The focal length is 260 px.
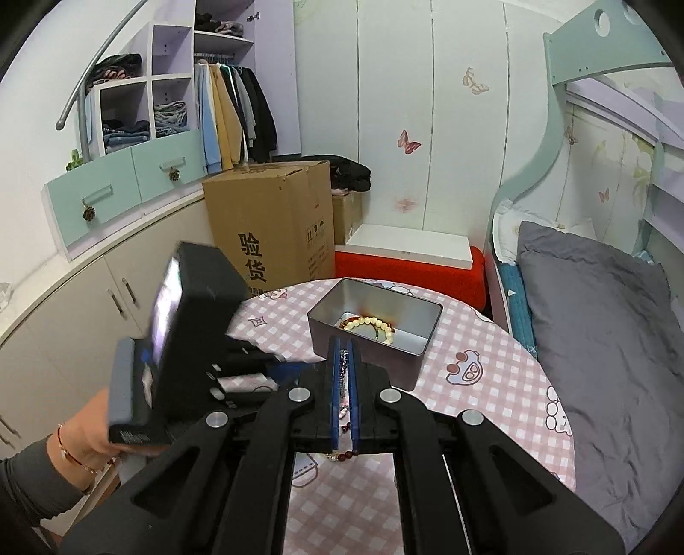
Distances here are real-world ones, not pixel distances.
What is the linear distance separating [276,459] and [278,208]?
870mm

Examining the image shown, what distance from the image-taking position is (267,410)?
0.07m

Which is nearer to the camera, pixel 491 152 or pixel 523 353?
pixel 523 353

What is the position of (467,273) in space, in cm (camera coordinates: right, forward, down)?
(58.0, 111.5, -2.3)

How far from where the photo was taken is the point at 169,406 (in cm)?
9.5

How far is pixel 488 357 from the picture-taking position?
1.019ft

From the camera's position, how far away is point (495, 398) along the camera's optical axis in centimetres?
25.6

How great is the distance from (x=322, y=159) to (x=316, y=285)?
3.139 feet

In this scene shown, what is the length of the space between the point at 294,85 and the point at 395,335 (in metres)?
1.45

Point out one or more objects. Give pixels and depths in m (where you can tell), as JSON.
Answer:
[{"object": "grey metal tin", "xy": [421, 314], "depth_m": 0.331}, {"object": "cream bead bracelet", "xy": [388, 332]}]

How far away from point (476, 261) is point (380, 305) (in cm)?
109.0

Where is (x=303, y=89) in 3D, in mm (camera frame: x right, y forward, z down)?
(-212, 1209, -1075)

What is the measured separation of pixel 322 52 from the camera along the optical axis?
3.451ft

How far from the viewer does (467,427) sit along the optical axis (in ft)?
0.20

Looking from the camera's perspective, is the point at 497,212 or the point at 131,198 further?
the point at 497,212

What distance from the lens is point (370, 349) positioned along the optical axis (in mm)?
276

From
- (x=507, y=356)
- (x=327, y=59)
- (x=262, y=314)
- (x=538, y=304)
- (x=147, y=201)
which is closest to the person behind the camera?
(x=507, y=356)

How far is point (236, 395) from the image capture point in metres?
0.14
